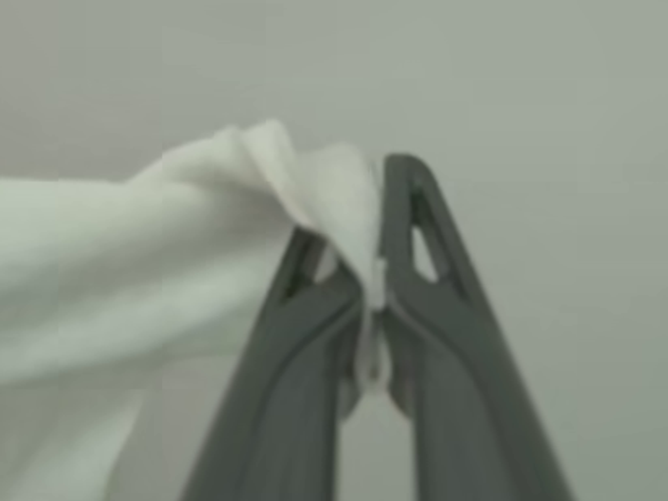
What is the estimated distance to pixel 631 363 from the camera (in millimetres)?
463

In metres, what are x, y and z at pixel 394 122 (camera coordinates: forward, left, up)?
(0.398, -0.031, 0.065)

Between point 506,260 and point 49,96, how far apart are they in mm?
252

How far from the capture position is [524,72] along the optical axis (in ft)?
1.272

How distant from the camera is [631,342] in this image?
45.7 centimetres

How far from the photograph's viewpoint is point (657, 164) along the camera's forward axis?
410mm

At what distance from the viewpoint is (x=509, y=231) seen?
42.5cm

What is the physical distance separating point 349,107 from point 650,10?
158 mm

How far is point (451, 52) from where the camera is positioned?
38.3cm

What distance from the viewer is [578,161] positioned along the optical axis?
1.340 feet

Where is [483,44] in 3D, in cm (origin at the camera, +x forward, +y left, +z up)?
(38.2, -7.4, 10.2)

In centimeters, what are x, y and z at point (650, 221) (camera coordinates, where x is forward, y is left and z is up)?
(42.4, -17.2, 1.6)

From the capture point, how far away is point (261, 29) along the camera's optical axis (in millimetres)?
376

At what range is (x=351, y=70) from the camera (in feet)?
1.265
